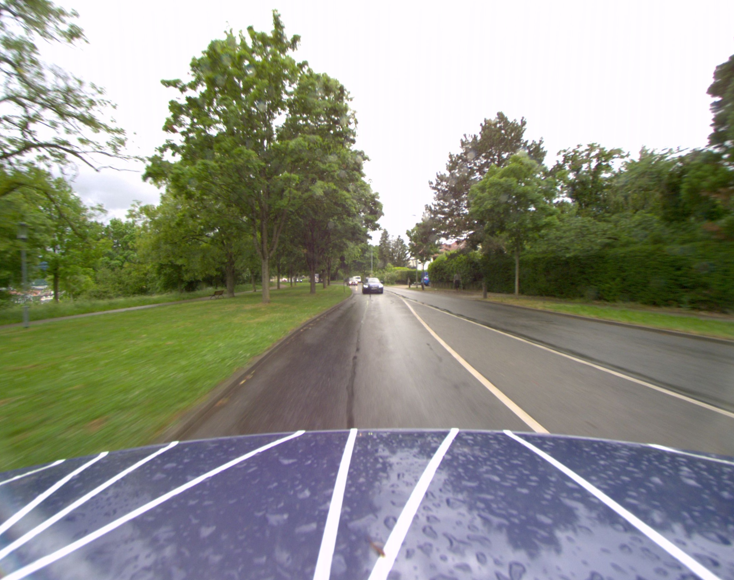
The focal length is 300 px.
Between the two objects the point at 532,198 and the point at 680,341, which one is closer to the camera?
the point at 680,341

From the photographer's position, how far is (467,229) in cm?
2362

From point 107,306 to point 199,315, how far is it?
14464 millimetres

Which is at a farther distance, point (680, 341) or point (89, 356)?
point (680, 341)

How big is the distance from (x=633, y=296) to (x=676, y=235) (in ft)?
12.1

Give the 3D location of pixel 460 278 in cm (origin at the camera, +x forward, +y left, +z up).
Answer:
(2625, -807, 105)

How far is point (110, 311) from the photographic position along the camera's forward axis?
20.2 metres

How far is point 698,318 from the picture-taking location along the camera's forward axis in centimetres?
956

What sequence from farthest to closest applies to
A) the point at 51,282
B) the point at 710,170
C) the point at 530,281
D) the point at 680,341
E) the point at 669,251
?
the point at 51,282 → the point at 530,281 → the point at 669,251 → the point at 710,170 → the point at 680,341

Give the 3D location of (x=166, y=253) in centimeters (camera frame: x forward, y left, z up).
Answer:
(1999, 1388, 252)

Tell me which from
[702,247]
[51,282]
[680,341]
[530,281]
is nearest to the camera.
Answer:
[680,341]

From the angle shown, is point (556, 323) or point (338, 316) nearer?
point (556, 323)

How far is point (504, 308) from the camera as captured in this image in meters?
14.0

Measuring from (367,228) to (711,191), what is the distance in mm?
15627

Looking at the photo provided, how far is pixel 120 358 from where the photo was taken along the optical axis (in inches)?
228

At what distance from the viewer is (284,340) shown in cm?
738

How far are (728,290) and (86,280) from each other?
4398 cm

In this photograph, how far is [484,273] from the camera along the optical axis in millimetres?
22554

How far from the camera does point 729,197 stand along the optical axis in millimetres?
8683

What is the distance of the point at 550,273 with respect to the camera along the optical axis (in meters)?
16.3

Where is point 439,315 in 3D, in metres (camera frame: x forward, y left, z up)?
(12.17, -2.86, -0.99)

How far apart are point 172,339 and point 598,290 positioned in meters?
15.9

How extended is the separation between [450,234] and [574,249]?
7.70 metres
